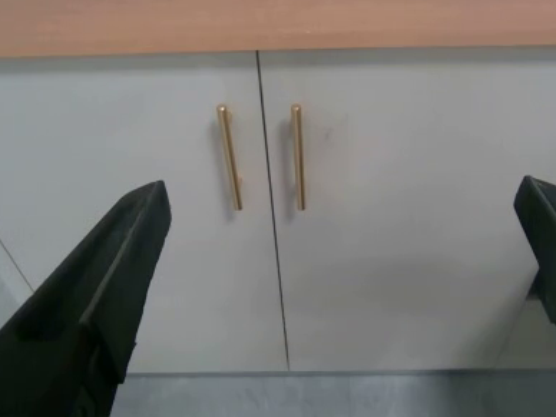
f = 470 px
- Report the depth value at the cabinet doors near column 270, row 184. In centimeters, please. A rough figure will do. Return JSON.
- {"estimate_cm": 50}
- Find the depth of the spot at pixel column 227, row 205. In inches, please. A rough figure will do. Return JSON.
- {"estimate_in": 21}
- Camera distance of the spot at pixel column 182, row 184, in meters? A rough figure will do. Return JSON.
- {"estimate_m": 0.51}
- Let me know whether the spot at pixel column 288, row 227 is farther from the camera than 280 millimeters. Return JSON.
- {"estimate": true}
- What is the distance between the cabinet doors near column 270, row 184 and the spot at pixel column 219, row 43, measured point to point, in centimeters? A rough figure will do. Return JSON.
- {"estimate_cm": 16}
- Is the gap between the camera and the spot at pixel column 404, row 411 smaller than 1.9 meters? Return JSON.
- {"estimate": true}
